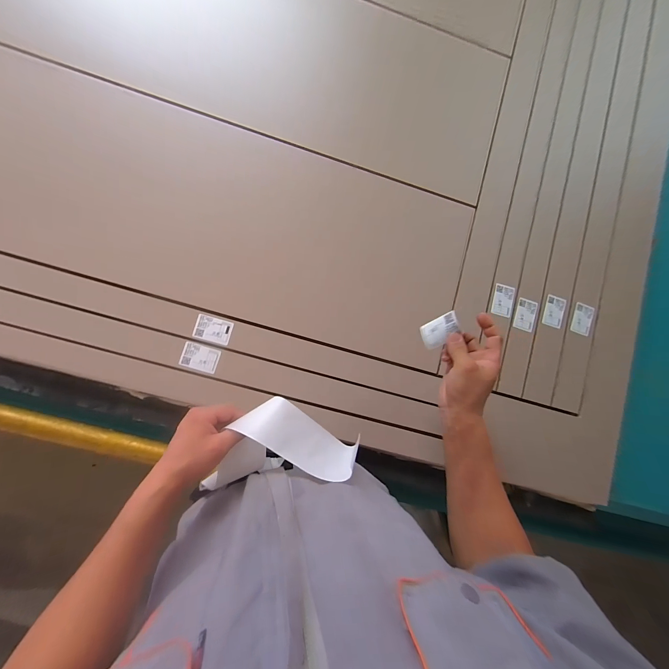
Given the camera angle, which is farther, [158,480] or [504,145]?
[504,145]

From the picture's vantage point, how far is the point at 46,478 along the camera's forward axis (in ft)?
3.852

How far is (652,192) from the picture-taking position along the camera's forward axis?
60.2cm

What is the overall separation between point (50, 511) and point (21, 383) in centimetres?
115.0

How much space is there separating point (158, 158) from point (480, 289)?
811mm

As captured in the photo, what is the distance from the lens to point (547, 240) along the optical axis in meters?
0.588

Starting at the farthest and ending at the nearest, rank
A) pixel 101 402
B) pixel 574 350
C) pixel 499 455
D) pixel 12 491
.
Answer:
pixel 12 491, pixel 499 455, pixel 574 350, pixel 101 402

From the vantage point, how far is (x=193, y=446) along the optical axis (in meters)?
0.340

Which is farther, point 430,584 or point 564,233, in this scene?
point 564,233

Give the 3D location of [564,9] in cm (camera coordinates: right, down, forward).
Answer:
(51.7, -72.9, 65.3)

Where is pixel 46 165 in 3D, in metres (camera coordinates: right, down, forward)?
(-0.624, -0.365, 0.630)

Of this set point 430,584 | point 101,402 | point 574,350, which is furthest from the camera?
point 574,350

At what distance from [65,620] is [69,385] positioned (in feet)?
1.126

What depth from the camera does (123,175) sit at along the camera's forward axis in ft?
2.300

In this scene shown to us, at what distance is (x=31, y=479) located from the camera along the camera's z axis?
1.157 m

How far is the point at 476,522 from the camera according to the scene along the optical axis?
364 mm

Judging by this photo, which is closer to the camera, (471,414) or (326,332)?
(471,414)

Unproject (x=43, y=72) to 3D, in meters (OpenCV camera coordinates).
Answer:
(-0.570, -0.514, 0.571)

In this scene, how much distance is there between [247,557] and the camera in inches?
9.94

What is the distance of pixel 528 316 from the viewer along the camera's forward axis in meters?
0.572

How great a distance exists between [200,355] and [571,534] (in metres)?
0.800

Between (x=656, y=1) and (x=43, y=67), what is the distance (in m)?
1.351

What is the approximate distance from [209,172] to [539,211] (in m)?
0.772
